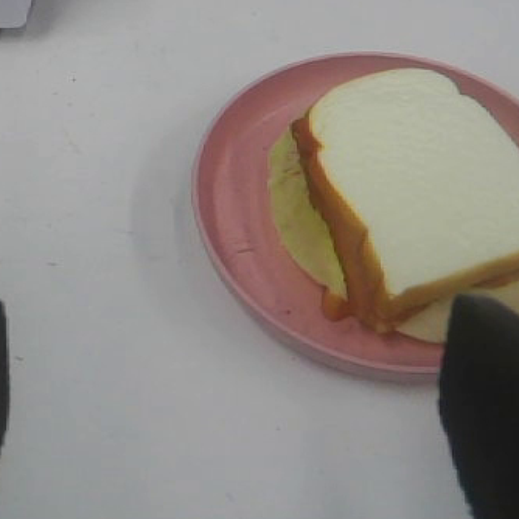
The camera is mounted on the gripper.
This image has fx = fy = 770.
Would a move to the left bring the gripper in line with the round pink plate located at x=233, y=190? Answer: No.
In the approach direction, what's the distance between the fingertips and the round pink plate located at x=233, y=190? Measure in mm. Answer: 307 mm.
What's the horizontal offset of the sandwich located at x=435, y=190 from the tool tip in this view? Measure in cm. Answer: Right 11 cm.
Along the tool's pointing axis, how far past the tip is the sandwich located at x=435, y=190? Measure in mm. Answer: 252 mm.
